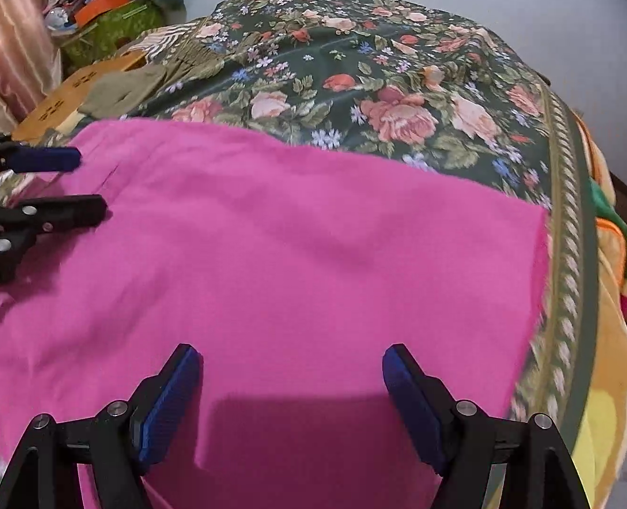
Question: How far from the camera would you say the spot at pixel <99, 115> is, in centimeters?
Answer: 31.7cm.

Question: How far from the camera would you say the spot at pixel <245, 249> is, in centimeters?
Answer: 13.4cm.

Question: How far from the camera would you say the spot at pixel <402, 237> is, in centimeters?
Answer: 14.3cm.

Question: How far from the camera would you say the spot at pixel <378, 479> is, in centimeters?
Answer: 8.6cm.

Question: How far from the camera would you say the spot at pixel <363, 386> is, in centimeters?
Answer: 10.6cm.

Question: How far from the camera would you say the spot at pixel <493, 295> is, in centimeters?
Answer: 12.6cm.

